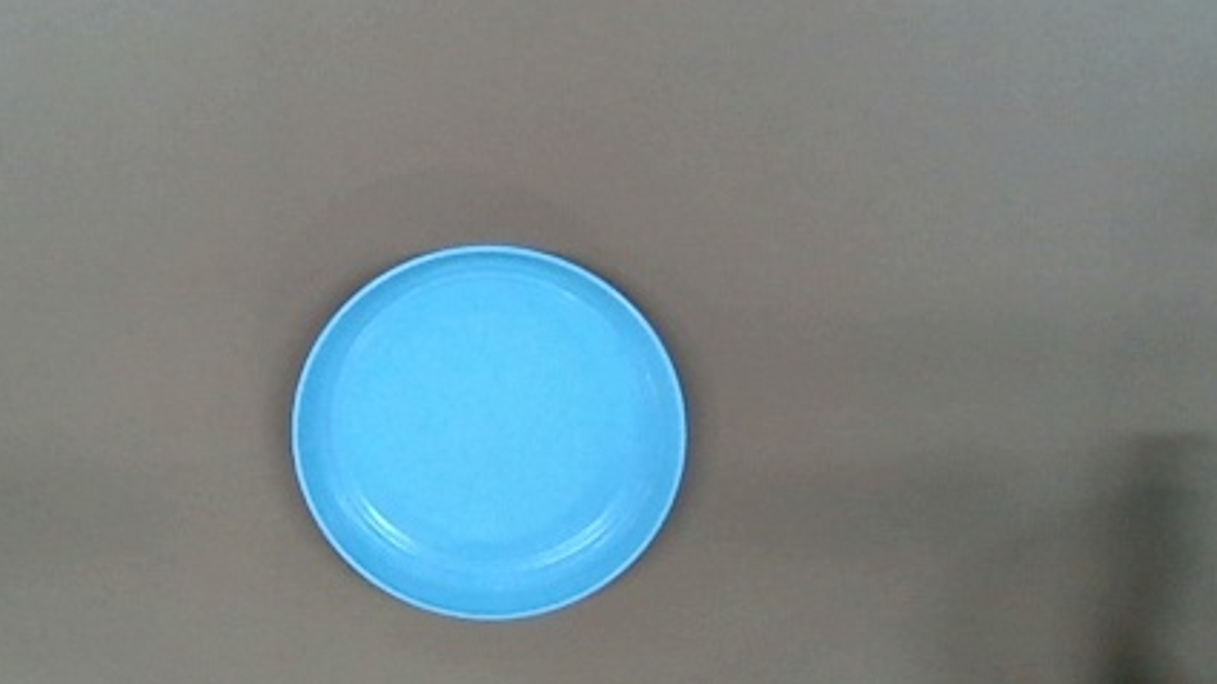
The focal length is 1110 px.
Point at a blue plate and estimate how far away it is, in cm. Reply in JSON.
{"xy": [488, 399], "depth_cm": 57.8}
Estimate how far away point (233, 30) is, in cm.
54.1
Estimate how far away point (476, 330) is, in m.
0.569
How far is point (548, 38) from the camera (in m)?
0.537
